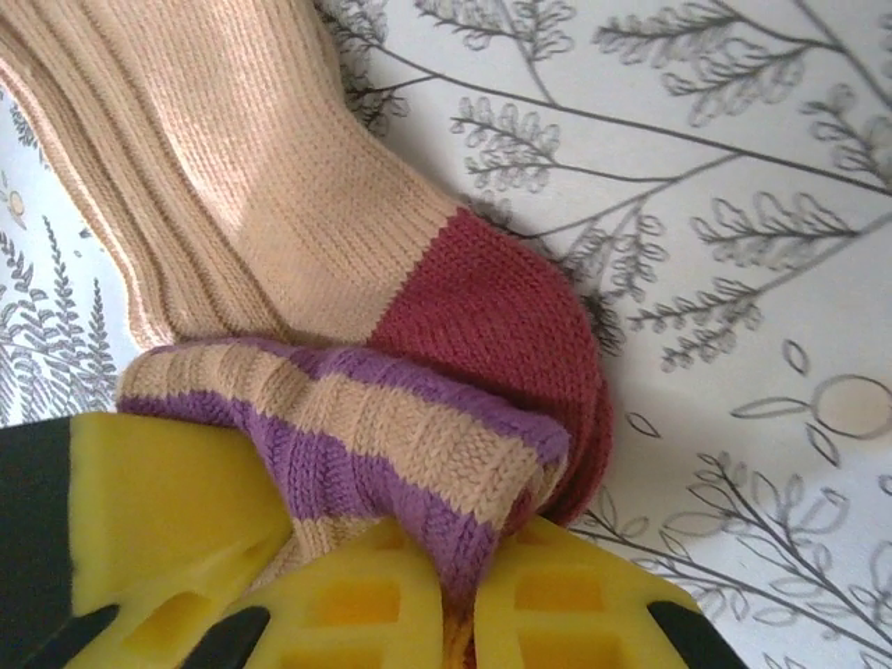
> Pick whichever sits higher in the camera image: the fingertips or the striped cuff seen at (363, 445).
the striped cuff seen at (363, 445)
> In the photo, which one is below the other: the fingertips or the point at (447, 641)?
the point at (447, 641)
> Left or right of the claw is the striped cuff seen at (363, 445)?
left
